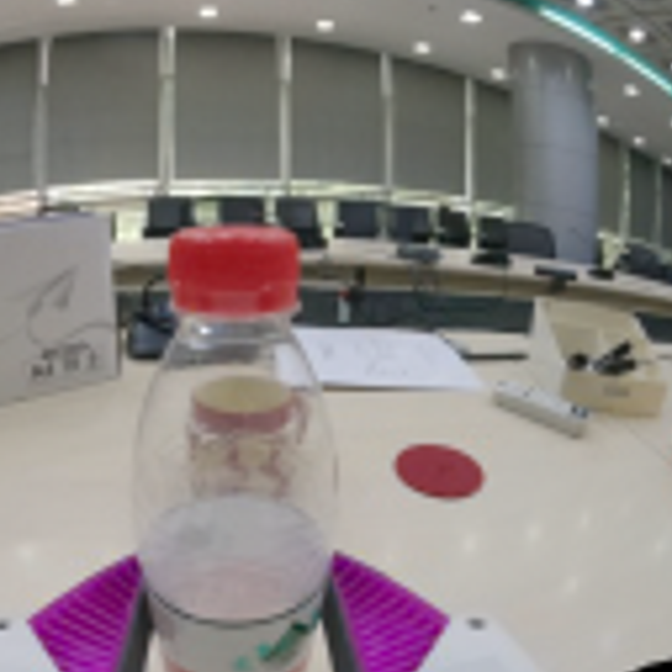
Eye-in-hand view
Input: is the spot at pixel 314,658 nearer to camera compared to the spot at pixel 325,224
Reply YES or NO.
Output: YES.
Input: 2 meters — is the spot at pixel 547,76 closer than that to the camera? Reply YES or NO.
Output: NO.
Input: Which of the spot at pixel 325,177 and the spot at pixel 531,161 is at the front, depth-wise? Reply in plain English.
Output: The spot at pixel 531,161 is nearer.
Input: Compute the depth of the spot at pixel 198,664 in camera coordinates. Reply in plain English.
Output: 0.10 meters from the camera.
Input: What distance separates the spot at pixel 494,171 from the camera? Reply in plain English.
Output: It's roughly 6.29 meters from the lens.
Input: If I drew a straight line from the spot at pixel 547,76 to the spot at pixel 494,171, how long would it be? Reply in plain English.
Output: 2.47 meters or so.
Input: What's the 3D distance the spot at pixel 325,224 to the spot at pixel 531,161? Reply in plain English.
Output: Somewhere around 2.62 meters.
